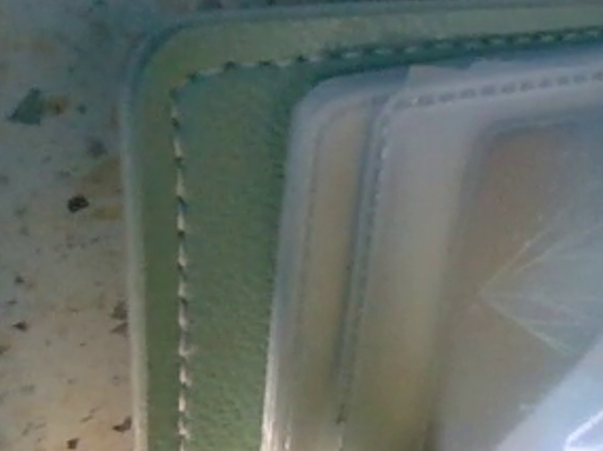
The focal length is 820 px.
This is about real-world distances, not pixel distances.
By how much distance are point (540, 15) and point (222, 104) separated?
30 mm

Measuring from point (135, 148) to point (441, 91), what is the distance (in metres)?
0.03

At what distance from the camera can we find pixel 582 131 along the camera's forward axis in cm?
7.8

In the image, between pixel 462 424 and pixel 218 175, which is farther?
pixel 462 424

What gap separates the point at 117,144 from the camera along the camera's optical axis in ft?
0.22

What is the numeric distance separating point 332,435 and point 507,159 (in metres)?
0.03

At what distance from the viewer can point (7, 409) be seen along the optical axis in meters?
0.07

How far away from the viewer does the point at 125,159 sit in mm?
66

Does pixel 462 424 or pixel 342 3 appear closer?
pixel 342 3

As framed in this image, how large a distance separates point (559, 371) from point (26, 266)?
0.199 feet

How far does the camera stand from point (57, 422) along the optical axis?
0.08 meters

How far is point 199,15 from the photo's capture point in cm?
6.3

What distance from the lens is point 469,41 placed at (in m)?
0.07

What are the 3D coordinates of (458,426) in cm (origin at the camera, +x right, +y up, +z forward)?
(1.8, -2.3, 9.1)

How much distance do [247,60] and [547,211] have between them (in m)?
0.04

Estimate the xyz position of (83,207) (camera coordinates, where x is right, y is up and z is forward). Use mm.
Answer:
(-17, 1, 67)

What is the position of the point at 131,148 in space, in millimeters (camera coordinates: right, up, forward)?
(-13, 6, 65)

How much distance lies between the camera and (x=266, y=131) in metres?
0.07

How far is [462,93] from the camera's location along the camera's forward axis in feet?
0.23

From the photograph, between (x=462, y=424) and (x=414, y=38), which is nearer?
(x=414, y=38)
